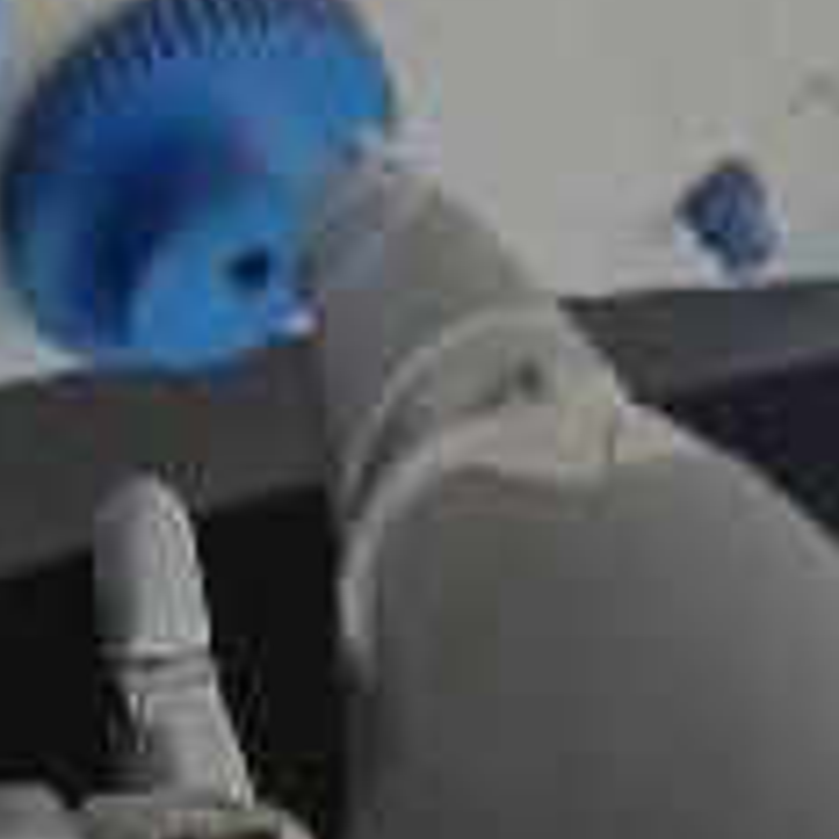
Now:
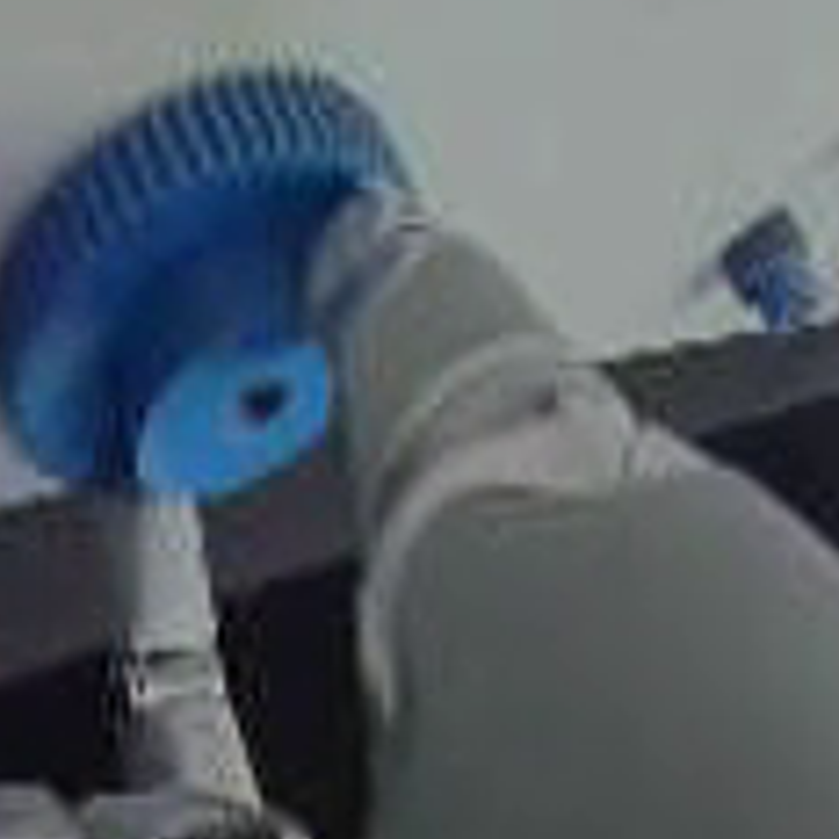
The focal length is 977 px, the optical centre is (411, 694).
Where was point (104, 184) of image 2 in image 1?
[116, 60]
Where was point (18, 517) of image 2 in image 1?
[17, 392]
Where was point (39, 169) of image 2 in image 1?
[59, 38]
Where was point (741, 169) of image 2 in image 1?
[701, 116]
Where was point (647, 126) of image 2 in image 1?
[611, 58]
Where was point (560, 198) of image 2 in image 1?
[528, 122]
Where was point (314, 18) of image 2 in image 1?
out of view
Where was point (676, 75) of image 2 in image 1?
[638, 10]
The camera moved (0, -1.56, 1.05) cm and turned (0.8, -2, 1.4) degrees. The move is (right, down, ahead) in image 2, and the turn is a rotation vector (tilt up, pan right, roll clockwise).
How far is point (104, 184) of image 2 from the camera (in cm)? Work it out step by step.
Match in image 1: (116, 60)
Lens distortion: too large to triangulate
Depth by eye ≈ 10.3 cm
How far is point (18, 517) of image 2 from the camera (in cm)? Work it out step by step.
Match in image 1: (17, 392)
Lens distortion: too large to triangulate
Depth by eye ≈ 17.3 cm
